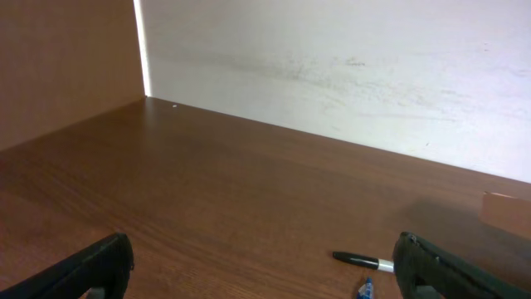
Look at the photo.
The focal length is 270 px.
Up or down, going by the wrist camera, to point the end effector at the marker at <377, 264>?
Down, in the camera frame.
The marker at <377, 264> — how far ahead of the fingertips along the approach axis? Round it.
15 cm.
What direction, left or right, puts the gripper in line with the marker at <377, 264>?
The answer is right.
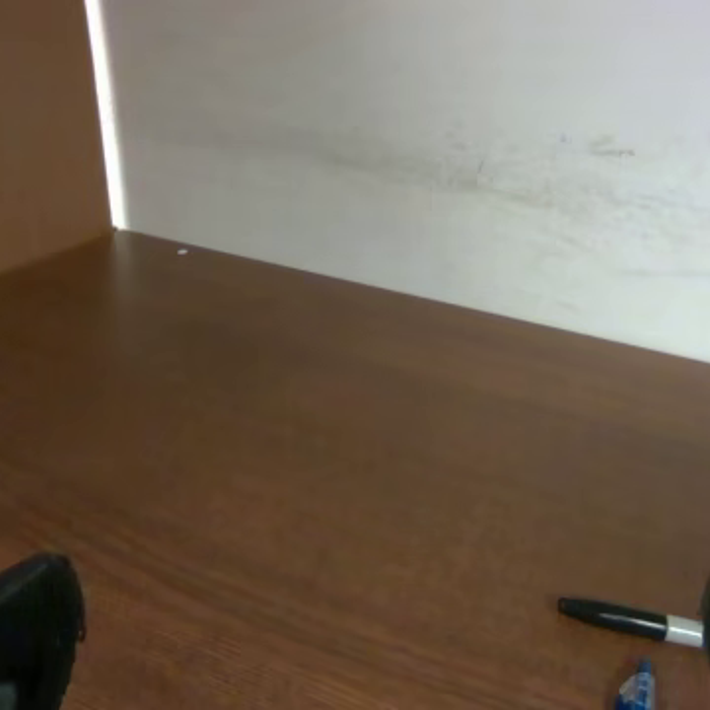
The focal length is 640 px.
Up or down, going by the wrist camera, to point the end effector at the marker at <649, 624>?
Down, in the camera frame.
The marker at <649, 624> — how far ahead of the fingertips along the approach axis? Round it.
15 cm.
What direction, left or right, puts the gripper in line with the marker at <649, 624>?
The answer is right.
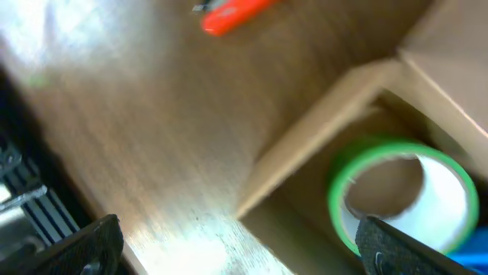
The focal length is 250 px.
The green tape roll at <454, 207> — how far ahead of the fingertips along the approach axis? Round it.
6 cm.
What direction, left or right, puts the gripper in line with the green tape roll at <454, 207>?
The answer is right.
